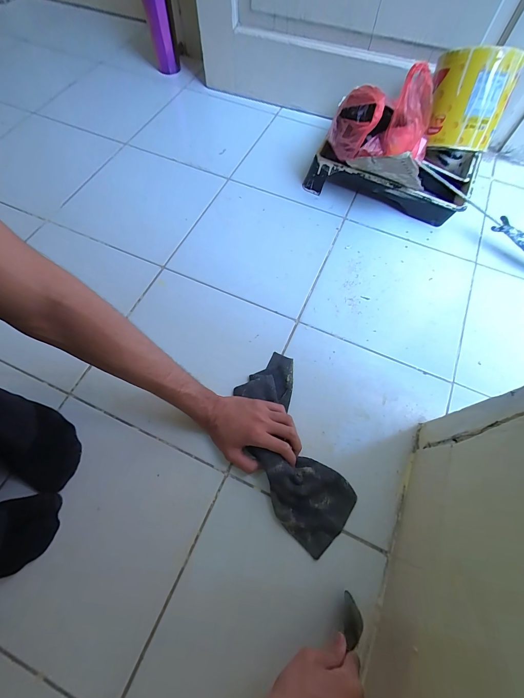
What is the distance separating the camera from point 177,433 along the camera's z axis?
1.623 ft

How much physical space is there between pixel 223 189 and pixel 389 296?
45.7 centimetres

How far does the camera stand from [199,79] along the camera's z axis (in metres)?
0.930

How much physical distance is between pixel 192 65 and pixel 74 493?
1.224 m

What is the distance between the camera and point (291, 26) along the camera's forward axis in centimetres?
78.5

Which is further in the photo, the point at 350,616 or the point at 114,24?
the point at 114,24

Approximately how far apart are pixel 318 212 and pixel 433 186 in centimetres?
24.4

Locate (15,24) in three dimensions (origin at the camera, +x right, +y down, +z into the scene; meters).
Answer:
(-0.910, -1.197, 1.128)

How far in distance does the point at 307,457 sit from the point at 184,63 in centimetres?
124.6

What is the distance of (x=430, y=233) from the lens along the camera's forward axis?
68.4 cm

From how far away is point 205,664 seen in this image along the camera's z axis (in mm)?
385

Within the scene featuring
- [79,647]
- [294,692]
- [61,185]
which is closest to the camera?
[294,692]

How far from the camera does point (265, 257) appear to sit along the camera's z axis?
0.664 meters

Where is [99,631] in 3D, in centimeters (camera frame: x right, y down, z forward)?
(-20.9, 36.3, 39.3)

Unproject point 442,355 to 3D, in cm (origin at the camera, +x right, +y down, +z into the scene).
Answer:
(33.2, 1.3, 56.4)

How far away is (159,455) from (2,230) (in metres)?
0.354

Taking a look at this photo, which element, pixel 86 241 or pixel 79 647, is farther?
pixel 86 241

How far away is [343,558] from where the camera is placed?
42.7cm

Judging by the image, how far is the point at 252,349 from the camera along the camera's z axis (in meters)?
0.575

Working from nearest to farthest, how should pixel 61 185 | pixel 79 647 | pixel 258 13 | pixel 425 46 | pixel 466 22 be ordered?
pixel 79 647 → pixel 466 22 → pixel 425 46 → pixel 258 13 → pixel 61 185

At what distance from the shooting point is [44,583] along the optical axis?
0.407 meters

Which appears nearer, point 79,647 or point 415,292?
point 79,647

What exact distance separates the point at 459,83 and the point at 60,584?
41.58 inches
